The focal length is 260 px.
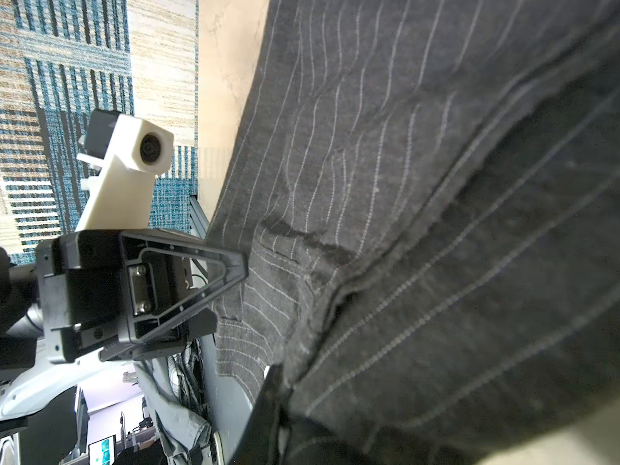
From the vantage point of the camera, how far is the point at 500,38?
0.225 feet

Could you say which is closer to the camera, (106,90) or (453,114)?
(453,114)

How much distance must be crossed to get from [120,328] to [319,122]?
0.160 meters

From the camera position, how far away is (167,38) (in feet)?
1.504

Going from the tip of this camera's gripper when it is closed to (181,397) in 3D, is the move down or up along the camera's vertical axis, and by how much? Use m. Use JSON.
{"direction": "down", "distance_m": 0.295}

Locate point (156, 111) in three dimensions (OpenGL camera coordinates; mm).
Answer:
(-306, 225, -497)

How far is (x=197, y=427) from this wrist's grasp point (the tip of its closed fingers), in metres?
0.581

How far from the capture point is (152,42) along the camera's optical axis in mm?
450

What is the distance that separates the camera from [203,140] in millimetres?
446

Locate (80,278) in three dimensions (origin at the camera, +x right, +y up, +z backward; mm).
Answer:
(-124, -23, -133)

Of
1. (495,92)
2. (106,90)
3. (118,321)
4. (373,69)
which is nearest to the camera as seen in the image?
(495,92)

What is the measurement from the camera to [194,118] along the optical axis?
0.539 metres

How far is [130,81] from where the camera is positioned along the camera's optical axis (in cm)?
45.6

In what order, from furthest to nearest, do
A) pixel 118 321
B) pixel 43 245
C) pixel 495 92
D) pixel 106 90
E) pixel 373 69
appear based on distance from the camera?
pixel 106 90 > pixel 118 321 > pixel 43 245 > pixel 373 69 > pixel 495 92

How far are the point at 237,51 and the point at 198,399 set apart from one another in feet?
2.106

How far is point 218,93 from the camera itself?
0.355 m

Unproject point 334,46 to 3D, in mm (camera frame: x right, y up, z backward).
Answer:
(11, 81, -122)

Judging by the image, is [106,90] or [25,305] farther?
[106,90]

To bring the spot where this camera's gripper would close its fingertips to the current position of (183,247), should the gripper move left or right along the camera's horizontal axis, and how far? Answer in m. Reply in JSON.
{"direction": "left", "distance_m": 0.072}

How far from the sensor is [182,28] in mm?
466

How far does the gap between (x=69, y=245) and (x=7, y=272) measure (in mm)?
87

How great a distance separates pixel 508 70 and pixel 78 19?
0.599 metres

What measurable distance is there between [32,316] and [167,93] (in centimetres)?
46.6

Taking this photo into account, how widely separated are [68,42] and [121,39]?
7.7cm

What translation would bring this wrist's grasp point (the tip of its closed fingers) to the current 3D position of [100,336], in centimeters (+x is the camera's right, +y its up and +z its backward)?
(-11.5, -0.7, -5.1)

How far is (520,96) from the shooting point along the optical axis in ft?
0.193

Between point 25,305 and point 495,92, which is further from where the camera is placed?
point 25,305
